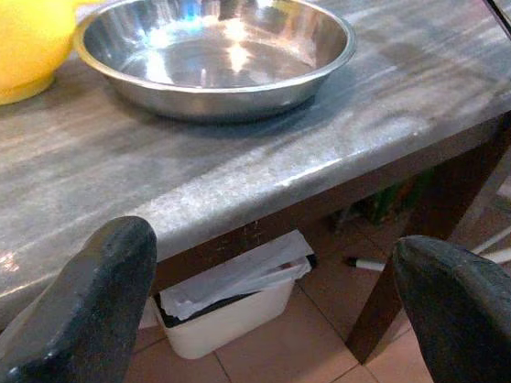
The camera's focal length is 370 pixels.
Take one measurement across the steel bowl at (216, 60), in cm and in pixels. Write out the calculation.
Actual span ~ 14.0 cm
Endpoints: (83, 60), (346, 60)
Apparent span = 346 - 83 = 263 px
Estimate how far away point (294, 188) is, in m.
0.184
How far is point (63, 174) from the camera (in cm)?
17.7
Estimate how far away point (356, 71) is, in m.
0.256
